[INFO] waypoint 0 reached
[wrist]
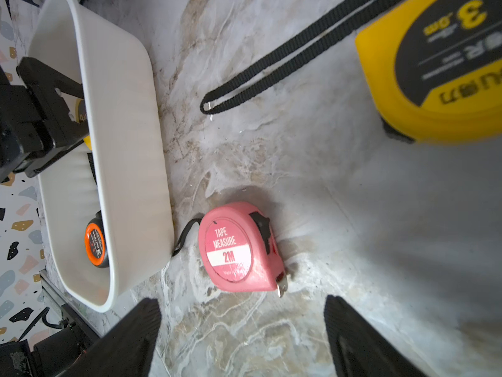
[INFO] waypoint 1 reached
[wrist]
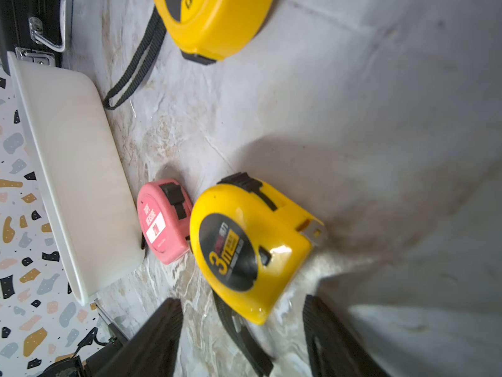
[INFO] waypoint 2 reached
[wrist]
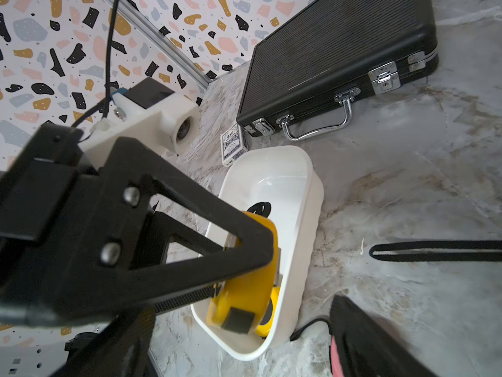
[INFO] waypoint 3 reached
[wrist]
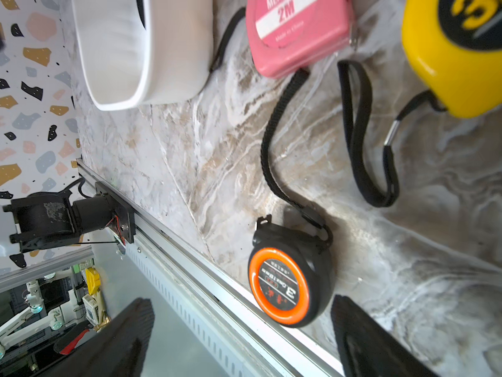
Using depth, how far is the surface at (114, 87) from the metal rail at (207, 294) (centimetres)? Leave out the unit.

25.6

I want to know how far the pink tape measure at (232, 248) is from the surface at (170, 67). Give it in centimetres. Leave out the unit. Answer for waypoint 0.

15.9

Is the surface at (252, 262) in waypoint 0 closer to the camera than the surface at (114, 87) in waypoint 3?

Yes.

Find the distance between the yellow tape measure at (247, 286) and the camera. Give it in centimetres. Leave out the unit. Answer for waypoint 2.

9.5

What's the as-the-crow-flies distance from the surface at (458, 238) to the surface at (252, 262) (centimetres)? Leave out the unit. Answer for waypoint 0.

10.1

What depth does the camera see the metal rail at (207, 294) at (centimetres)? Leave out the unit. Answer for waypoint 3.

26.7

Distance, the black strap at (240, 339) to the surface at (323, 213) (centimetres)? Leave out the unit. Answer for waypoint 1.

9.6

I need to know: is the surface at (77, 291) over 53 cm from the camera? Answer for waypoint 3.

Yes.

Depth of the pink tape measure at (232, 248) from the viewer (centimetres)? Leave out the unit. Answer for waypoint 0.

14.3

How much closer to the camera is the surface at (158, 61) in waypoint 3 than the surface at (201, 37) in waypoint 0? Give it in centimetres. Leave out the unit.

2.3

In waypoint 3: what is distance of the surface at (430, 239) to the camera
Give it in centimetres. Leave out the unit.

11.2

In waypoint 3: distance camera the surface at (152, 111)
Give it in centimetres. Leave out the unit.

27.2

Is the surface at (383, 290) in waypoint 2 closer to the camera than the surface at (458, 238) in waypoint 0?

No.

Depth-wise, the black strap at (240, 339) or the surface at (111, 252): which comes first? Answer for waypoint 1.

black strap at (240, 339)

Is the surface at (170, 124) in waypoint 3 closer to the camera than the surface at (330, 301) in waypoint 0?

No.

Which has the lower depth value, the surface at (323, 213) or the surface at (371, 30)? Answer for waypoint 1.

surface at (371, 30)

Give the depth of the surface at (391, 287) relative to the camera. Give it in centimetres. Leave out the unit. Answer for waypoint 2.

21.7

